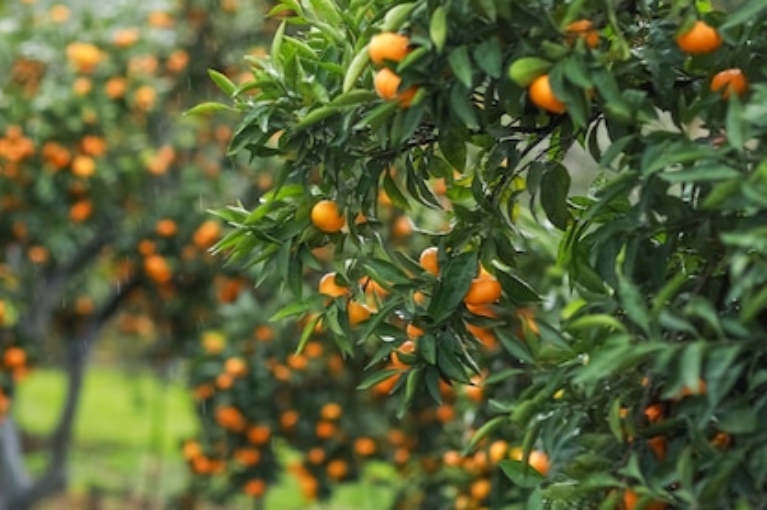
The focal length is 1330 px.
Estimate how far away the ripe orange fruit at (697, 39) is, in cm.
247.1
